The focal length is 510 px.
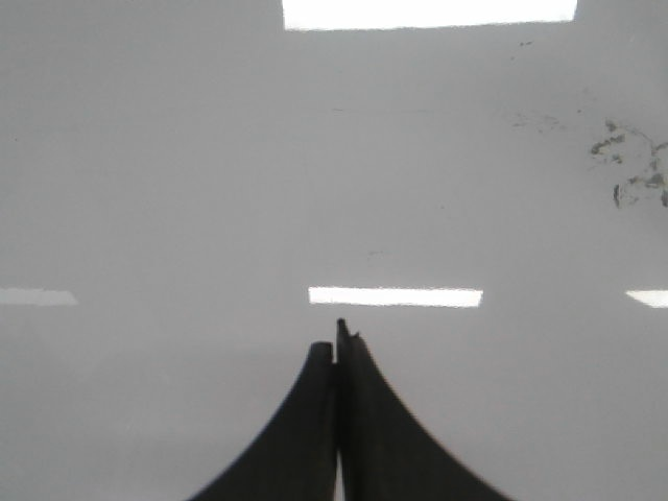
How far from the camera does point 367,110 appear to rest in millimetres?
351

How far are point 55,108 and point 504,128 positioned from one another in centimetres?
30.8

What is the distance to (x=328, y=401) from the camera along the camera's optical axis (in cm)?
8.6

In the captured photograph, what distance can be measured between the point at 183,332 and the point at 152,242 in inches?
2.49

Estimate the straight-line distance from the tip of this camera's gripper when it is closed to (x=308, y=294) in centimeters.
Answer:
21.6

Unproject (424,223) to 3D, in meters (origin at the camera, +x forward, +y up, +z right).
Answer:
(0.337, 0.010, 0.061)

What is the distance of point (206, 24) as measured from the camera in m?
0.365

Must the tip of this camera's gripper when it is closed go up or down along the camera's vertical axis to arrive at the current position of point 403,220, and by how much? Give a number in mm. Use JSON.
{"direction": "up", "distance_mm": 44}

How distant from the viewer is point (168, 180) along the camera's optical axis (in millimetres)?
349

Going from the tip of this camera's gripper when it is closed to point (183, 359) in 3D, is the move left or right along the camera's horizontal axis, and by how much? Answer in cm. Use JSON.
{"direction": "left", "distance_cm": 9.7}

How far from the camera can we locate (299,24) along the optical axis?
362mm

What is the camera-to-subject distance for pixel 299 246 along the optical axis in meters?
0.338

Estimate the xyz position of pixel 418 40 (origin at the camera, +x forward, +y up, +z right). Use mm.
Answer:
(357, 137, 60)

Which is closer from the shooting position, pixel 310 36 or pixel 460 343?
pixel 460 343

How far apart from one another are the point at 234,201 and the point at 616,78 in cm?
26.8

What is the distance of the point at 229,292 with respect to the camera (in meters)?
0.335

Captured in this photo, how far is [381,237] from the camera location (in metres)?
0.336

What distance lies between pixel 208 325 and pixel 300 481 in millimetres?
279

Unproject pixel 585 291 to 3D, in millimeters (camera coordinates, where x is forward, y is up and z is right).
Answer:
(325, -33, 159)

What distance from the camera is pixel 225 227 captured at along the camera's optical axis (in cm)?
34.2

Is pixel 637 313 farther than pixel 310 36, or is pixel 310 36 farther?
pixel 310 36

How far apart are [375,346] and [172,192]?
0.169 m

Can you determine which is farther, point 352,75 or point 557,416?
point 352,75

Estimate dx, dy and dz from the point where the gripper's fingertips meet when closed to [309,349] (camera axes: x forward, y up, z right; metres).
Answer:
(0.201, -0.036, -0.016)

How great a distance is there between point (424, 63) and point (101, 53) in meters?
0.226
